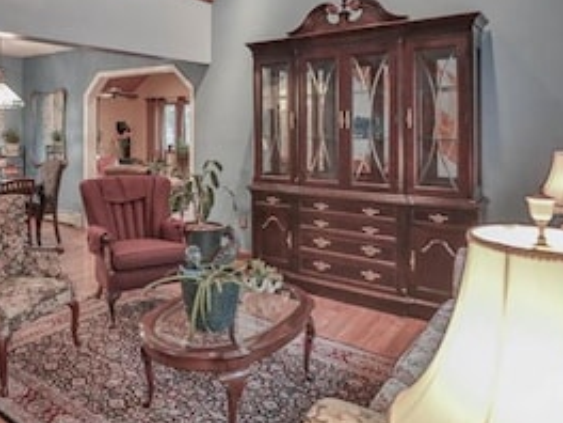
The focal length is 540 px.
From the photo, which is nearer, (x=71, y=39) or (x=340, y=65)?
(x=71, y=39)

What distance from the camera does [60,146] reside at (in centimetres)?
692

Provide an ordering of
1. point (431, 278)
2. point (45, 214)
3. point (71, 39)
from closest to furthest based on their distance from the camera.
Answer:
point (71, 39) → point (431, 278) → point (45, 214)

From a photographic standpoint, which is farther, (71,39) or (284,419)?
(71,39)

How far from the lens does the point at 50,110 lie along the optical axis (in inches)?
273

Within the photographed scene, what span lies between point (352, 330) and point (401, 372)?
1708mm

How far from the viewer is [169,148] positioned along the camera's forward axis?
9.57 meters

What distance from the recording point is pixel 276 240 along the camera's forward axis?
476 cm

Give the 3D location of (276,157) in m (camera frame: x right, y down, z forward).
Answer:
(-0.09, -0.48, 4.77)

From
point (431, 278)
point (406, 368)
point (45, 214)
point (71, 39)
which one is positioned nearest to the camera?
point (406, 368)

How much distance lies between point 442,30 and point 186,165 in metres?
4.91

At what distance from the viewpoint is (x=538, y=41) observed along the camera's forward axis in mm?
4216

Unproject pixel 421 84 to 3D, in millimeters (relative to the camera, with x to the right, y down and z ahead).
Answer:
(934, -932, 4165)

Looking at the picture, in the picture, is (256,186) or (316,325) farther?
(256,186)

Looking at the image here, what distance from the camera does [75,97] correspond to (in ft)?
22.2

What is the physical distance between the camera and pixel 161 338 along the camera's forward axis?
2489 millimetres

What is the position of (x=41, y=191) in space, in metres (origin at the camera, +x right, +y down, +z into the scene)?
(-2.74, -0.22, 5.68)

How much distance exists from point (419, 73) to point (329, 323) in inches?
74.5

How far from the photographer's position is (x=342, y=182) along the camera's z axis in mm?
4481

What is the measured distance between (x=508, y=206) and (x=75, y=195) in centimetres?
504

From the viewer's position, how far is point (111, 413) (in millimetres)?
2590

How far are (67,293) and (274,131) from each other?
242cm

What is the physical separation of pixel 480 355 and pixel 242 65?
473cm
